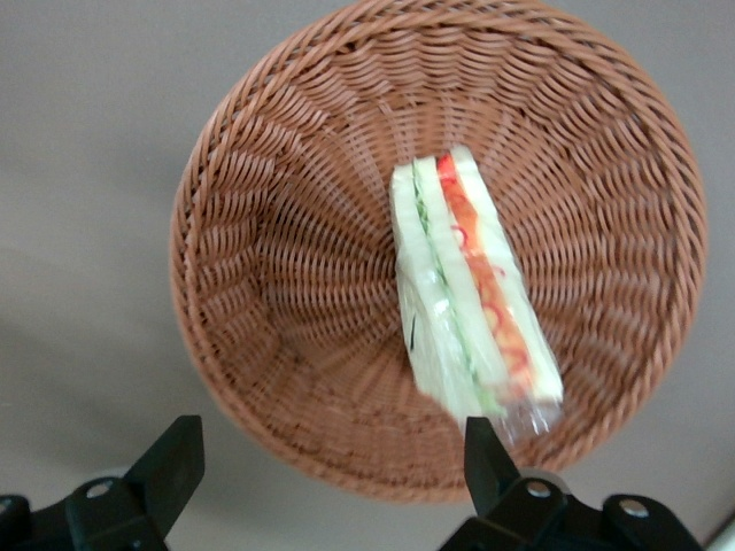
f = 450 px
Taking point (x=618, y=61) as the closer one, how much farther is point (x=25, y=155)? Tell me briefly. Answer: The gap is 7.7 cm.
Determine whether point (x=587, y=122) is positioned at a distance of less than 50 cm from the camera. Reply YES or NO. Answer: YES
Say which is more distant from the camera: point (x=175, y=237) or point (x=113, y=454). Tell me briefly. Answer: The farther one is point (x=113, y=454).
What is the direct line distance between point (x=587, y=122) and point (x=618, y=61)? Tell me briefly. Answer: Roughly 3.4 cm in a straight line.
Estimate how far from the lens point (x=221, y=301) is. Tell me briefly. Answer: Roughly 27.1 cm from the viewpoint.
